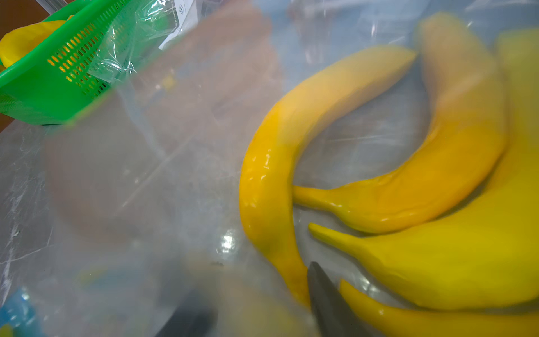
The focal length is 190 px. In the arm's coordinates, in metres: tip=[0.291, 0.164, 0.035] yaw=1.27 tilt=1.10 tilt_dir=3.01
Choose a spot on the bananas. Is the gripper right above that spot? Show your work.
Bananas: at (422, 180)
Spot straight below the gripper: (277, 278)
Error right in the image: about 0.084 m
Error up in the image: about 0.037 m
Image right, in the arm's axes = (cos(yaw), sin(yaw)) = (cos(1.27), sin(1.27)) = (0.296, 0.955)
Image up, in the arm's axes = (-sin(yaw), cos(yaw)) = (-0.955, 0.296)
Move = error right * image right + error up * image up = 0.084 * (0.296, 0.955) + 0.037 * (-0.955, 0.296) = (-0.010, 0.091) m
New position = tip + move = (0.291, 0.164) + (-0.010, 0.091) = (0.281, 0.255) m
Length of the move = sqrt((-0.010)^2 + 0.091^2) = 0.092 m
Lined up (within 0.02 m)? 0.092 >= 0.02, so no
